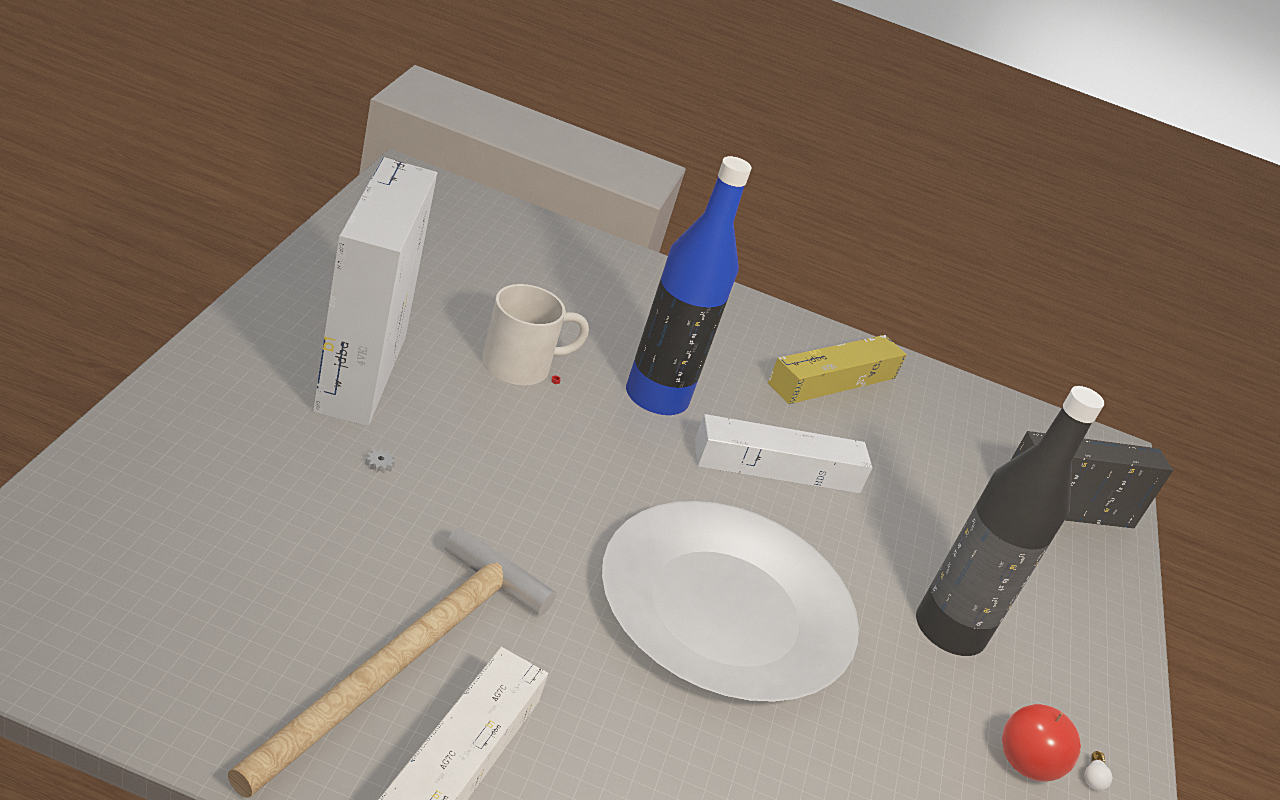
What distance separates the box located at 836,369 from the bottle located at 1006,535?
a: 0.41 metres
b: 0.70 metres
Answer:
a
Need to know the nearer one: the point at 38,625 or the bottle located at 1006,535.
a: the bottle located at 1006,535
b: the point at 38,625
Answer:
b
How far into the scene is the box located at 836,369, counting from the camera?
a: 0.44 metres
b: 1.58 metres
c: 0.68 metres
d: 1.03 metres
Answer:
b
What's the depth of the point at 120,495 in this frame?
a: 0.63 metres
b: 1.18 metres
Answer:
b
